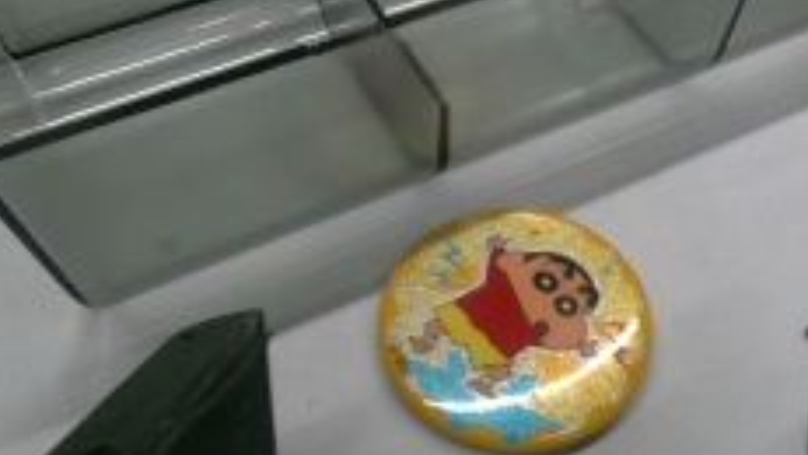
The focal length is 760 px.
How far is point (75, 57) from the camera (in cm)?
14.6
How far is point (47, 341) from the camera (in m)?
0.12
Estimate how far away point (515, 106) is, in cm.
12.6
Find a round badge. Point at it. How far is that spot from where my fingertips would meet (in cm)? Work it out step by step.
Where the fingertips would meet: pixel (530, 358), depth ≈ 11.4 cm
Round badge: pixel (512, 316), depth ≈ 12.3 cm
Ahead = object depth − fingertip depth = 12.3 − 11.4 = 0.9 cm
Right of the fingertips ≈ -0.2 cm
Down from the fingertips ≈ -0.6 cm
Total distance = √(ahead² + right² + down²) = √(0.9² + (-0.2)² + (-0.6)²) = 1.1 cm
